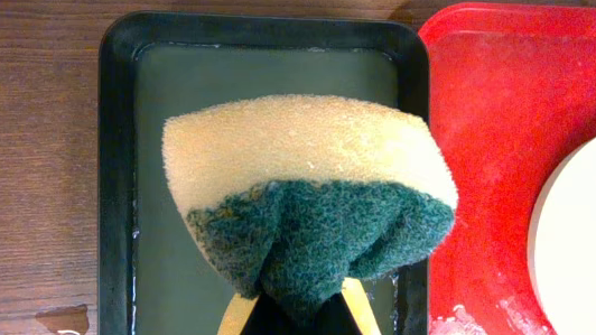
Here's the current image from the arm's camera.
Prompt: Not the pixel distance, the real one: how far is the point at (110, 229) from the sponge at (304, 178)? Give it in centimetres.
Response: 18.8 cm

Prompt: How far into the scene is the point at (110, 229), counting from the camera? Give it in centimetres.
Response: 21.1 cm

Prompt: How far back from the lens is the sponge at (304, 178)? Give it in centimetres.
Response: 6.2 cm

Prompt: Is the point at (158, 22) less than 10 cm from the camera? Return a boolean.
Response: false

